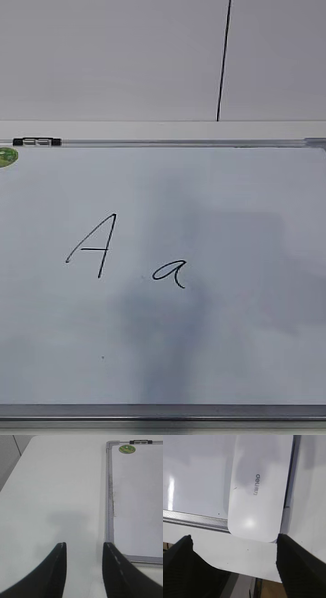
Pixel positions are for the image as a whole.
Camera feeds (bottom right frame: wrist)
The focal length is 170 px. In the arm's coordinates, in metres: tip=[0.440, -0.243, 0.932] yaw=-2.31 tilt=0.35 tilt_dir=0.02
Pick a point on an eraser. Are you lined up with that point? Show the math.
Eraser: pixel (260, 486)
Going straight down, the gripper lands at: (248, 521)
Gap right in the image ~ 0.013 m
Gap up in the image ~ 0.040 m
Image right, in the arm's axes = (cos(yaw), sin(yaw)) = (cos(-2.31), sin(-2.31)) = (-0.674, -0.739)
Image up, in the arm's axes = (-sin(yaw), cos(yaw)) = (0.739, -0.674)
Move = gap right * image right + gap up * image up = 0.013 * (-0.674, -0.739) + 0.040 * (0.739, -0.674) = (0.021, -0.037) m
Goal = tip + move = (0.440, -0.243) + (0.021, -0.037) = (0.461, -0.280) m
Distance to move = sqrt(0.021**2 + (-0.037)**2) = 0.043 m
Lined up (within 0.02 m)? 0.043 >= 0.02, so no
